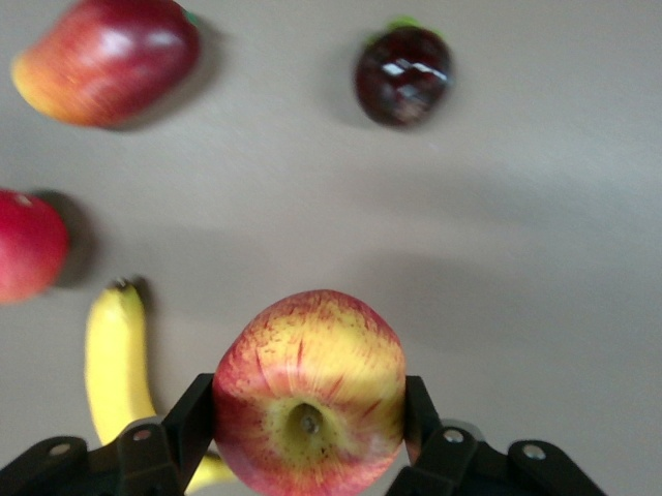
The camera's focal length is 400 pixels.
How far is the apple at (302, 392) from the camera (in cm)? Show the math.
Physical size ≈ 6.4 cm
Edge pixels: (213, 392), (403, 392)
Size in the image = 403 - 213 = 190 px
Distance from the camera = focal length · physical size / size in the image = 400 · 6.4 / 190 = 13.5 cm
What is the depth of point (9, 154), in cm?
30.0
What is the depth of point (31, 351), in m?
0.337
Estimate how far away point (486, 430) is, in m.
0.335
